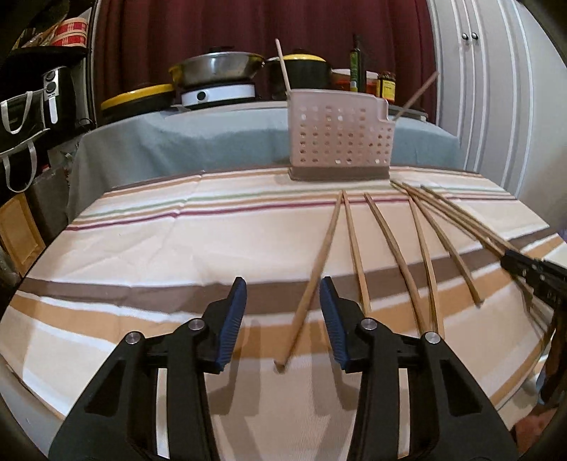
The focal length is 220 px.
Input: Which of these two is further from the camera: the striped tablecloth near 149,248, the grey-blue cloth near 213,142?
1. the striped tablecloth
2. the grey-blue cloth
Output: 2.
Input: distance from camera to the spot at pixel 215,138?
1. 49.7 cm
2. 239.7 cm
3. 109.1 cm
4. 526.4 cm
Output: 1.
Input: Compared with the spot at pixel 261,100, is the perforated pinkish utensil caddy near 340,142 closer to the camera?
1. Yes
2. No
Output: 1.
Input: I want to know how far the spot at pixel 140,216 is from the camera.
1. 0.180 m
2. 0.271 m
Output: 2.
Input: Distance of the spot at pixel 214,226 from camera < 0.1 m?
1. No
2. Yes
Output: 1.
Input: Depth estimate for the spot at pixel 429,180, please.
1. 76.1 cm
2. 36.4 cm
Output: 2.
